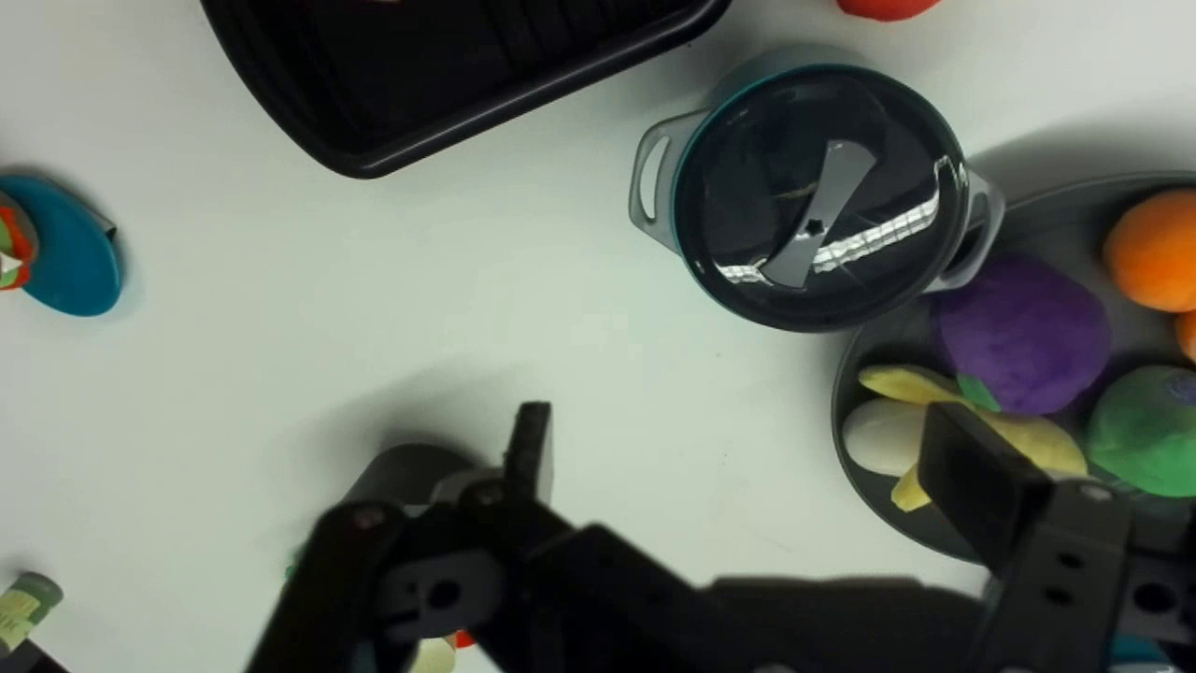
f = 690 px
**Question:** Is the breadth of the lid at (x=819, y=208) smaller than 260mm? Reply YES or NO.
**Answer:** YES

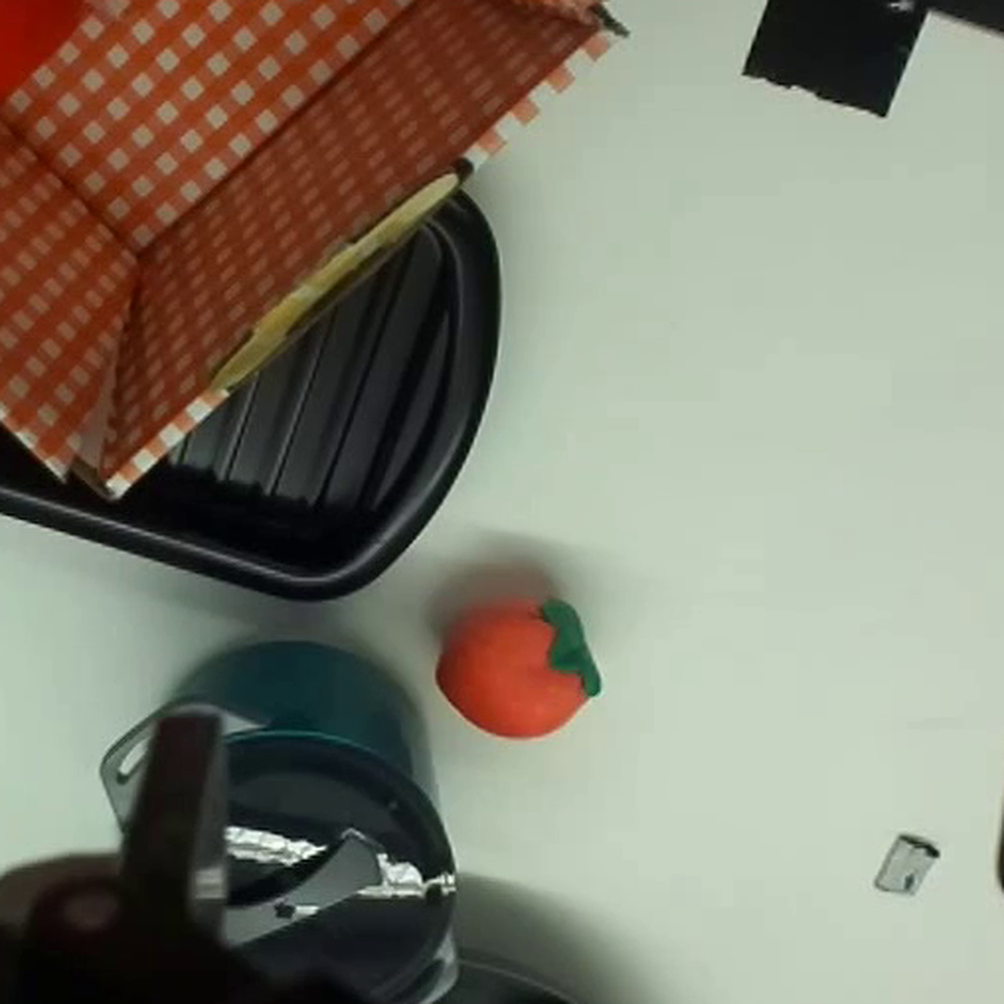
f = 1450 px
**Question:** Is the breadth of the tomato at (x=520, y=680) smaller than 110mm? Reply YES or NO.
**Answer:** YES

